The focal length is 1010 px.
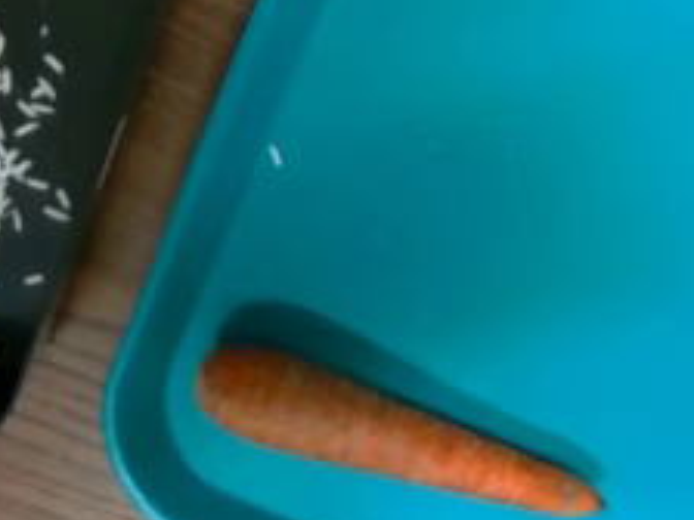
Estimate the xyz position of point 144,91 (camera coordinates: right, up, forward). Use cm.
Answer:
(-5.5, 4.7, 30.5)

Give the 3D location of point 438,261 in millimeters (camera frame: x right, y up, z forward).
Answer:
(28, -1, 304)

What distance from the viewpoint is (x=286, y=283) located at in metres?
0.31

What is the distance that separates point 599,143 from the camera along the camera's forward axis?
0.29 meters

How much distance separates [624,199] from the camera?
293 mm

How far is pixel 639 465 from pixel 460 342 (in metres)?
0.07

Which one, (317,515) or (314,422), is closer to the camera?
(314,422)

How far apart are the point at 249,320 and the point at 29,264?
6.5cm

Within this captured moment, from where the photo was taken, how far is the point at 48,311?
1.039 feet

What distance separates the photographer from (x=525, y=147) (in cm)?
29.3

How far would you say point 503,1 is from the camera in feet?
0.93

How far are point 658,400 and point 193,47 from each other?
0.570ft

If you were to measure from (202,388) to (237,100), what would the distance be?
8.1cm

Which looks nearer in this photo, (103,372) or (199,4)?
(199,4)

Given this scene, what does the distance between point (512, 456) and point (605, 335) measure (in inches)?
1.86

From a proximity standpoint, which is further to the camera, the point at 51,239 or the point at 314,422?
the point at 51,239

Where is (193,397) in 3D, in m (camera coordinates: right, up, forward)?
(-0.045, -0.043, 0.324)

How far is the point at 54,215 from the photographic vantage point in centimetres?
31.4

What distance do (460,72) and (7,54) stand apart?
0.406 feet

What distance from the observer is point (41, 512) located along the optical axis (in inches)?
13.50

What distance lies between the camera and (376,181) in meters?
0.30
